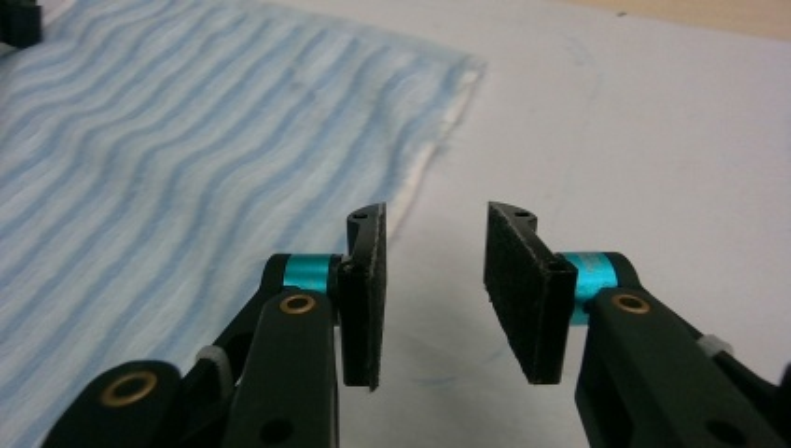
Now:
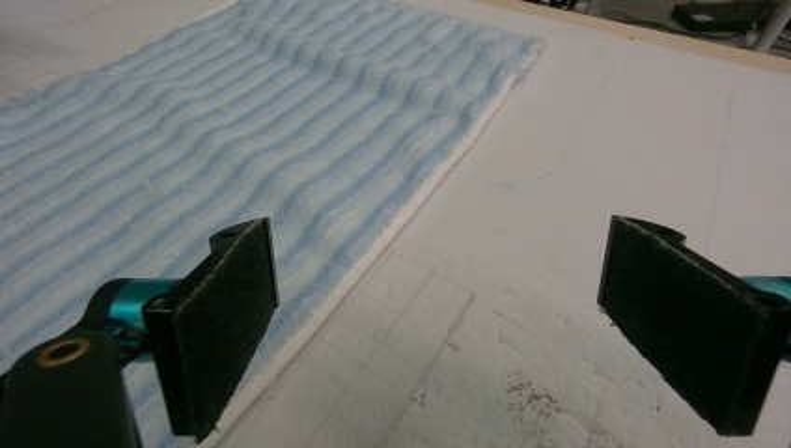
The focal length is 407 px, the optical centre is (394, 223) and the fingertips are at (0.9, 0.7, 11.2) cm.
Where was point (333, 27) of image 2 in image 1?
[163, 67]
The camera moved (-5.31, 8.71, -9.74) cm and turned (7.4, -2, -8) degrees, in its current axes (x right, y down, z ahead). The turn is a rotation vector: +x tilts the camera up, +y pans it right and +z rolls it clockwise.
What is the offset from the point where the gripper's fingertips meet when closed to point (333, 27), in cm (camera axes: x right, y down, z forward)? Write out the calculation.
Same point in image 1: (163, 67)
Lens distortion: small
With the camera's turn undone = (163, 67) rotated by (-7.4, 2, 8) degrees = (210, 99)
Shift in x = 210 - 333 = -123 px
Pixels from centre = 210 - 394 = -184 px
Depth = (focal length · move right - pixels from centre · move ahead) / shift = (407 · (-5.31) - (-184) · (-9.74)) / (-123) = (-2161.17 - 1792.16) / (-123) = -3953.33 / (-123) = 32.1 cm
Right of the camera ≈ -4.9 cm
Down from the camera ≈ -15.6 cm
From the fingertips = (right, down, depth) - fingertips = (-4.9, -15.6, 32.1) - (0.9, 0.7, 11.2) = (-5.8, -16.3, 20.9) cm
If I closed now, would that point be between the fingertips? no
